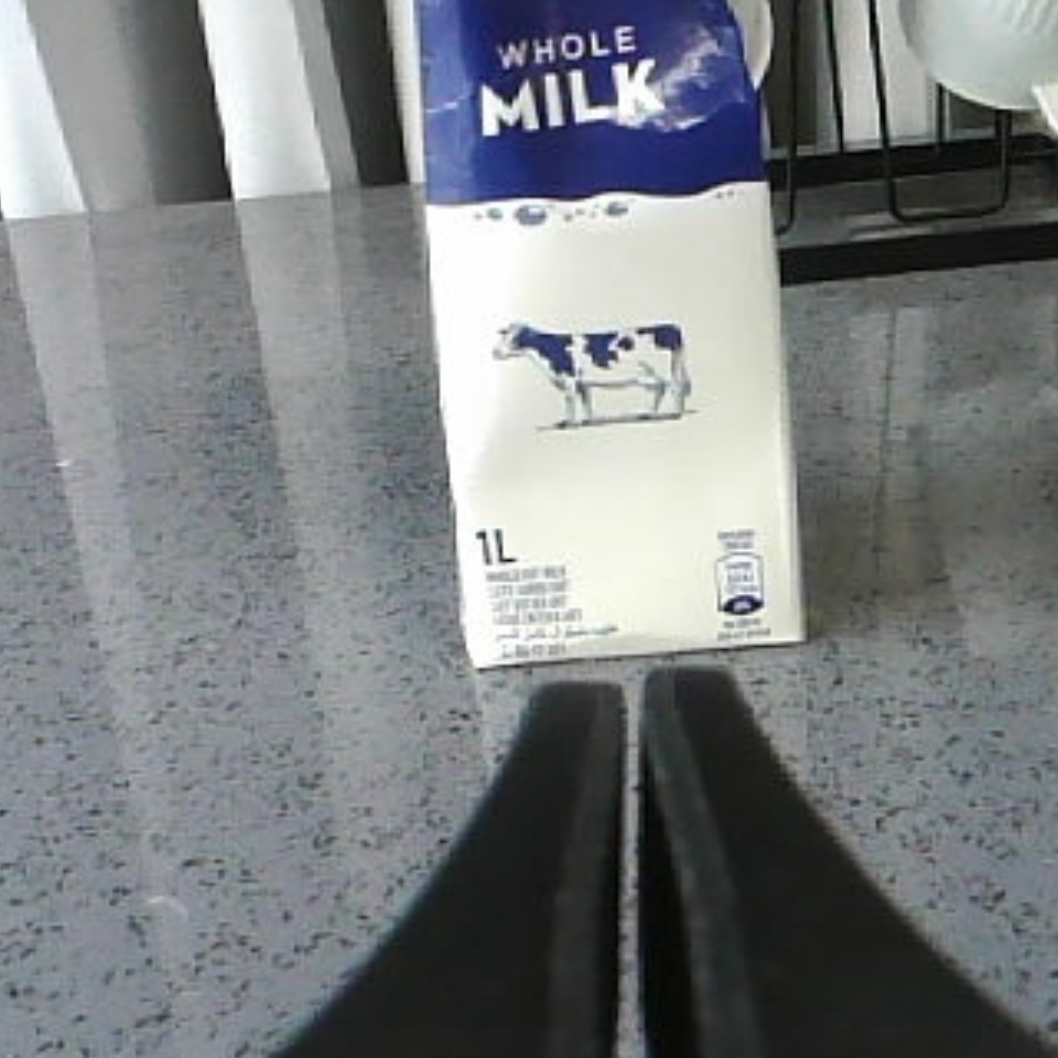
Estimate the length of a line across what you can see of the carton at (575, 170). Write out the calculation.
Real size ≈ 6.5 cm
Endpoints: (426, 182), (765, 155)
Size in pixels = √((765 - 426)² + (182 - 155)²) = 340 px
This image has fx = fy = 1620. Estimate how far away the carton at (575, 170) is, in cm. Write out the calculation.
Depth = focal length × real size / size in pixels = 1620 × 6.5 / 340 = 31.0 cm
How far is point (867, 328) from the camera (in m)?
0.530
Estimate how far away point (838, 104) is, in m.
0.682
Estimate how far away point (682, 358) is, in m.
0.324
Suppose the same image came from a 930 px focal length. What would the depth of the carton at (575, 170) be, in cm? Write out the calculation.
Depth = focal length × real size / size in pixels = 930 × 6.5 / 340 = 17.8 cm
